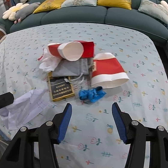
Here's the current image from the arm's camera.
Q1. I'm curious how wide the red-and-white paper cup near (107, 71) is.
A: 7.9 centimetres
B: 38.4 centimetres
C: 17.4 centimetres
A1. A

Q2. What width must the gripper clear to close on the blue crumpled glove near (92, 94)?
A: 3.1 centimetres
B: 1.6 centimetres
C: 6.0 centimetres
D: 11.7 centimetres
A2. A

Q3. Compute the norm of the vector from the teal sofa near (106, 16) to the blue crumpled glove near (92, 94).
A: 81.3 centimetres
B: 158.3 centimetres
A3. A

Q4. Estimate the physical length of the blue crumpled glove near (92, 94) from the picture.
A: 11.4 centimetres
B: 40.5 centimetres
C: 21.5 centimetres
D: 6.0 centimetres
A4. D

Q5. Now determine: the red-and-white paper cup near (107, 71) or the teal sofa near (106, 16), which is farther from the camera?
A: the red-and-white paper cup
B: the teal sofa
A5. B

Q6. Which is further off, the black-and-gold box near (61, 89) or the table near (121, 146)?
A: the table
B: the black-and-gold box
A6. B

